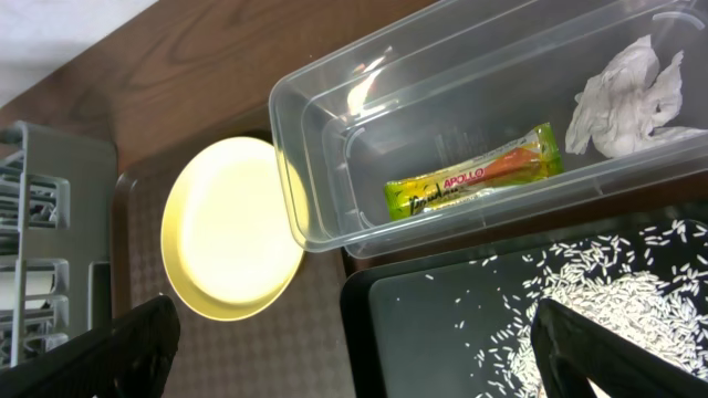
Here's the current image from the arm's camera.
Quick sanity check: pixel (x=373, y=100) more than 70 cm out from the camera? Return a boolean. False
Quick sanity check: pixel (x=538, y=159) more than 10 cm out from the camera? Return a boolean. True
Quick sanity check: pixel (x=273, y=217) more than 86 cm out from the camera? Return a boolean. False
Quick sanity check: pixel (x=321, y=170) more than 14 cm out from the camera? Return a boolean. True
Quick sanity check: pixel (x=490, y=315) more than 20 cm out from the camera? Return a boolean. True
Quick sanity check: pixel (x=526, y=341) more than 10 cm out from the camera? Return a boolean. True
